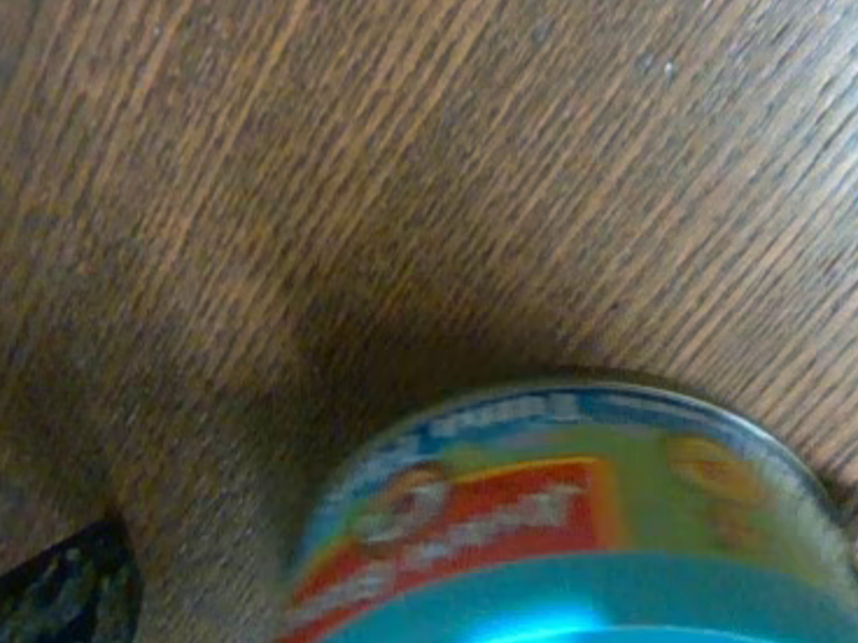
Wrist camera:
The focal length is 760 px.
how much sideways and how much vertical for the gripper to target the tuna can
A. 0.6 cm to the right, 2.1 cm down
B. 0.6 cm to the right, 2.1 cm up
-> B
